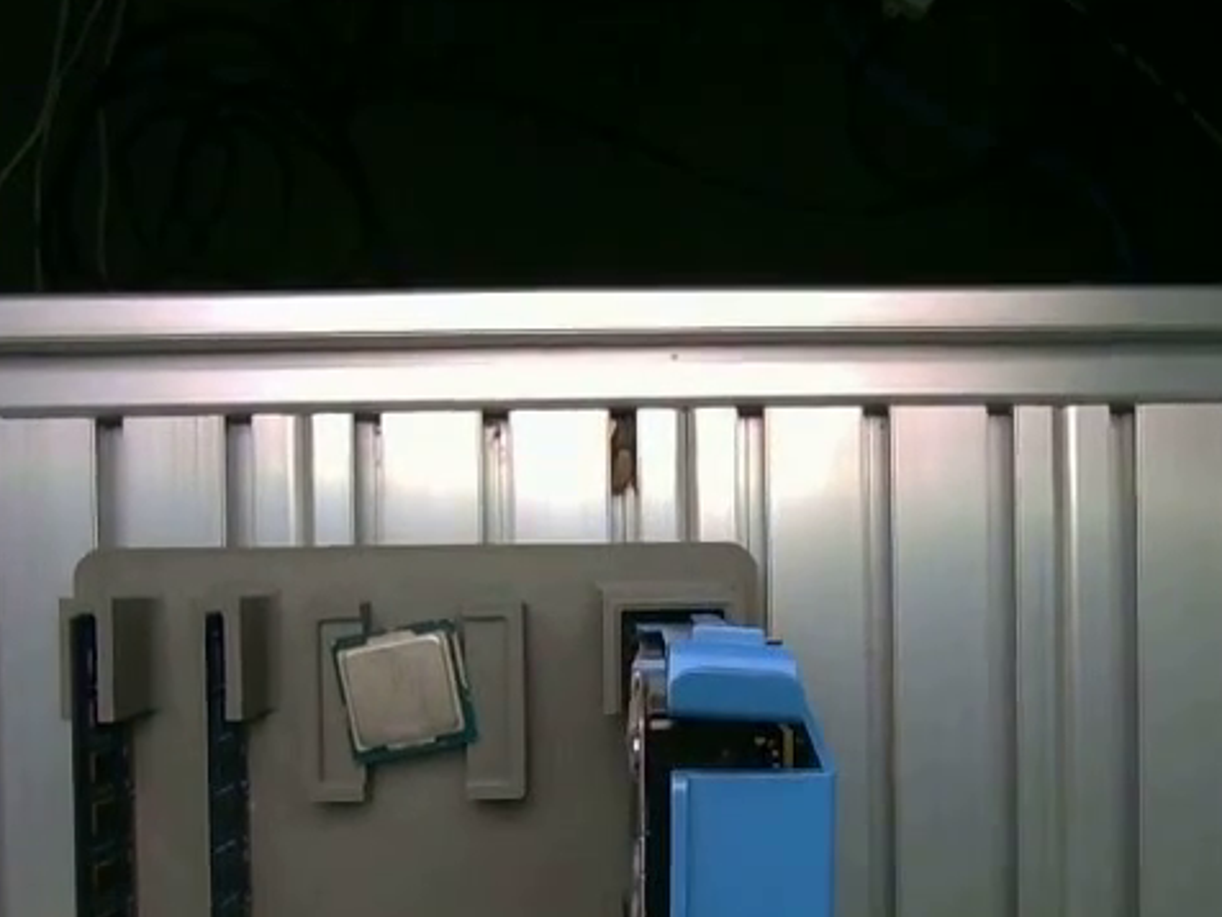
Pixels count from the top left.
The square chip is roughly 3.6 centimeters across.
Seen from the camera, the square chip lies at a depth of 29.4 centimeters.
